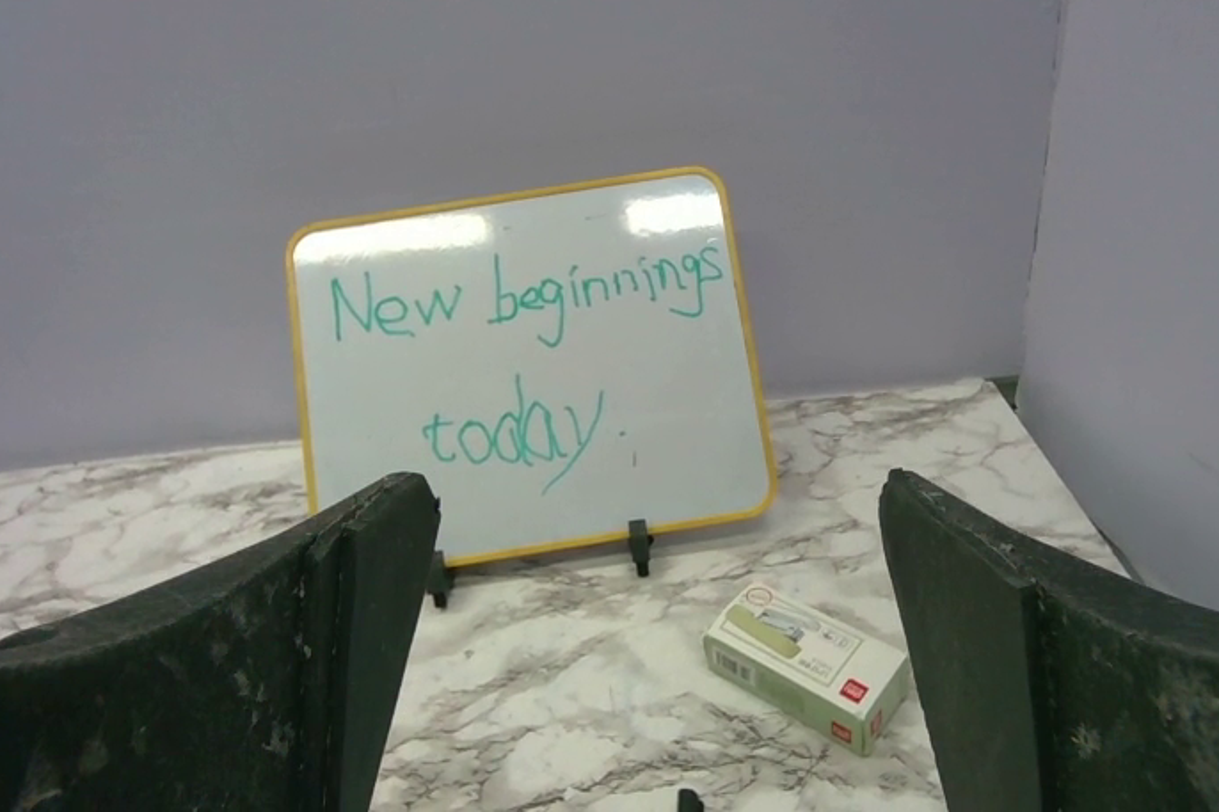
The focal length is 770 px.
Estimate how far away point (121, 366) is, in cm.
75.5
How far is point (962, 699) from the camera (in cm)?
11.0
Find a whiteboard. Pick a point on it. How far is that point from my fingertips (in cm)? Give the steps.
Where the fingertips would meet: pixel (654, 488), depth ≈ 14.9 cm
Whiteboard: pixel (523, 322), depth ≈ 59.4 cm
Forward = object depth − fingertip depth = 59.4 − 14.9 = 44.5 cm
Right of the fingertips ≈ -11.6 cm
Down from the fingertips ≈ -7.1 cm
Total distance = √(forward² + right² + down²) = √(44.5² + (-11.6)² + (-7.1)²) = 46.5 cm
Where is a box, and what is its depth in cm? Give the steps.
Pixel: (789, 652)
Edges: (721, 615), (894, 710)
Size in the image = √((894 − 721)² + (710 − 615)²) = 197 px
Actual size ≈ 11.4 cm
Distance from the camera = focal length × actual size / size in the image = 770 × 11.4 / 197 = 44.6 cm
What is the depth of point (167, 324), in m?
0.733
